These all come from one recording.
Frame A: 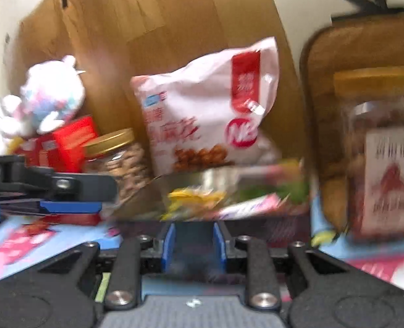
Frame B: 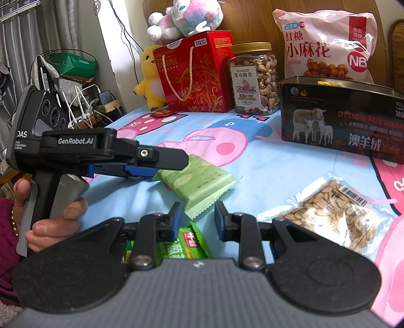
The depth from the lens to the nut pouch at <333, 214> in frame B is 12.1 centimeters.
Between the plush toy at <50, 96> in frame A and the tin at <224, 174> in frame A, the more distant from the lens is the plush toy.
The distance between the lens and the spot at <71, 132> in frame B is 11.2 centimeters.
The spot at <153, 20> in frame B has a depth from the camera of 41.3 centimeters.
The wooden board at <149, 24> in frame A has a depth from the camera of 36.1 centimeters.
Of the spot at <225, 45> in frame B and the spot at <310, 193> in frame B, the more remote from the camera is the spot at <225, 45> in frame B.
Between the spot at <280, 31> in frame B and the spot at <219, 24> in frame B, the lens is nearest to the spot at <280, 31> in frame B.
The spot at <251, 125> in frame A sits 30.7 centimeters from the camera.
